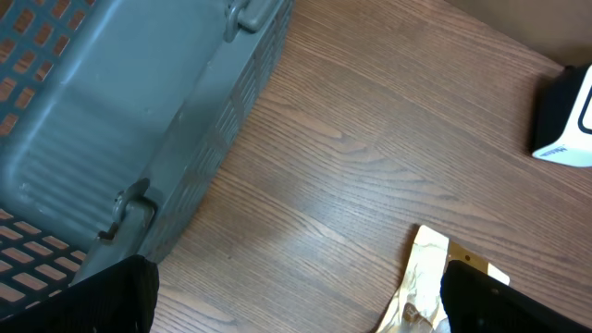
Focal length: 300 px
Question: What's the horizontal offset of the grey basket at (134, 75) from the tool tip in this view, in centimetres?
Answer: Left: 21.6 centimetres.

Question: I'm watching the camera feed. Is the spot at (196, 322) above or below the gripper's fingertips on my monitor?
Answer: Below.

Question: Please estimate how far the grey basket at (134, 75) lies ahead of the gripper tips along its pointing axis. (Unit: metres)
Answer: 0.337 metres.

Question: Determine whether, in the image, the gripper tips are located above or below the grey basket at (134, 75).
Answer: Below.

